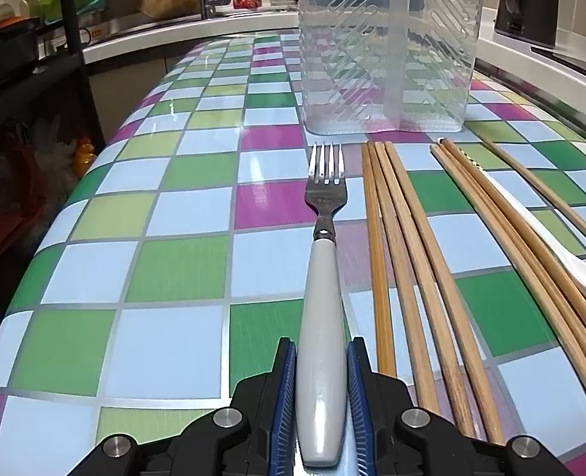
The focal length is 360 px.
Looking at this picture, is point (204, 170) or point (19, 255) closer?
point (204, 170)

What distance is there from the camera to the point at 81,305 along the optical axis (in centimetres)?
15.0

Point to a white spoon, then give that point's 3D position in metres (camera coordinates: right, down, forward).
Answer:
[559,246], at (0.142, 0.003, 0.156)

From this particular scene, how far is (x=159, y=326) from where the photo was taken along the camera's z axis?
0.464 ft

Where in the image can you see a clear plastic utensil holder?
(385, 51)

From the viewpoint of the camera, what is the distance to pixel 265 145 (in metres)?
0.268

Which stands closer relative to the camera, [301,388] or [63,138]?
[301,388]

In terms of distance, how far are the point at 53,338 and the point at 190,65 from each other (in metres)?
0.500

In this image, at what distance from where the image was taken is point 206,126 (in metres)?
0.302

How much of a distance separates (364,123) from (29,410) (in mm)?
289

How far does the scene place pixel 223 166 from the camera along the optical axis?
0.245m

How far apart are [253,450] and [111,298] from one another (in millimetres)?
114

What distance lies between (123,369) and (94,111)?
0.903m

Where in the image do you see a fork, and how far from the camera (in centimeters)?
(323, 281), 14.7 centimeters

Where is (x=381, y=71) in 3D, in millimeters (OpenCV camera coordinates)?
(66, -131, 257)

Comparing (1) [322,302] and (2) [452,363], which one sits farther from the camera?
(1) [322,302]

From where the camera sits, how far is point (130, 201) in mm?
216

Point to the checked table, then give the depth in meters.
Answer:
[181, 281], 0.161 meters

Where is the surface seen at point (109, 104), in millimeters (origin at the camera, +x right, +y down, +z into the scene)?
(-487, -354, 825)

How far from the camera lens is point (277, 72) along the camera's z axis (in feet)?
1.459

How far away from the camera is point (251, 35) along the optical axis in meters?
0.755
